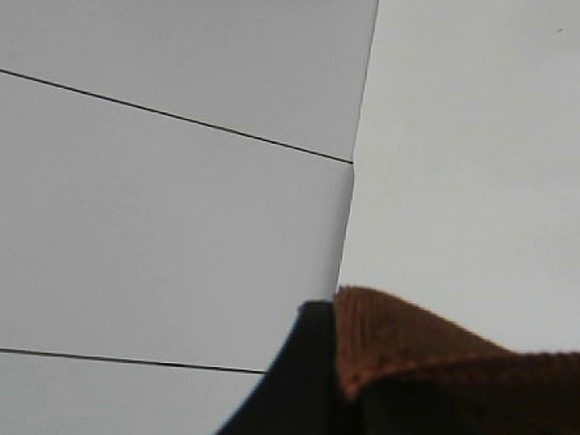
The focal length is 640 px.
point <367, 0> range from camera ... 1.216 metres
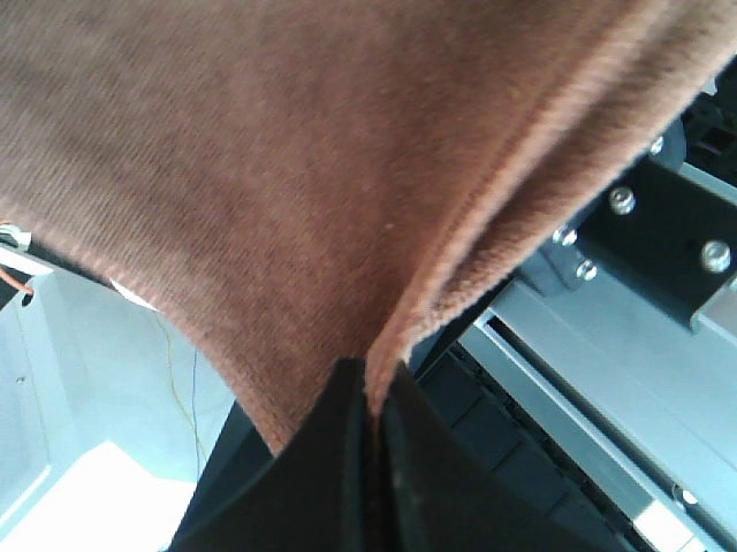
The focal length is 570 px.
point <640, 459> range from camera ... 0.311 metres
